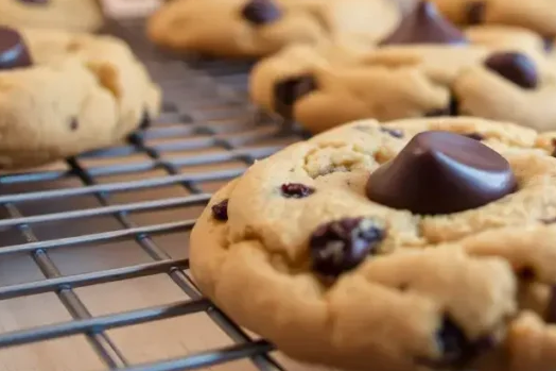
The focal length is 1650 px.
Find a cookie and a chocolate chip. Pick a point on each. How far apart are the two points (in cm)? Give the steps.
Cookie: pixel (458, 249), depth ≈ 24.1 cm
Chocolate chip: pixel (440, 175), depth ≈ 25.3 cm
Offset across the image ≈ 1.0 cm
Depth offset = 25.3 − 24.1 = 1.2 cm
Straight-line distance = √(offset across the image² + depth offset²) = √(1.0² + 1.2²) = 1.6 cm
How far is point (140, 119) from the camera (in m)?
0.346
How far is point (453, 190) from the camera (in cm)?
25.3
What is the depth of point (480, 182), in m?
0.257
